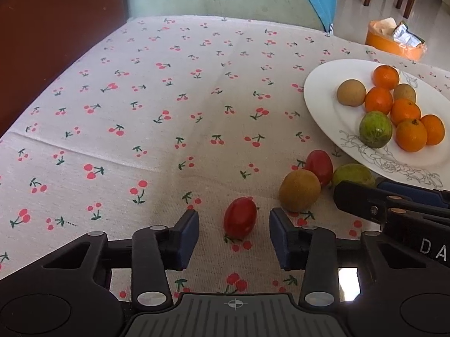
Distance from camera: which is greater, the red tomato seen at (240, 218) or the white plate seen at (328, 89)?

the white plate

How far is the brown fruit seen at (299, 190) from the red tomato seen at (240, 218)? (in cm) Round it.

4 centimeters

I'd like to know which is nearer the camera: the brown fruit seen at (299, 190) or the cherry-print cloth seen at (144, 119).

the brown fruit

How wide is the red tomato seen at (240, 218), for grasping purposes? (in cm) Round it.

2 centimeters

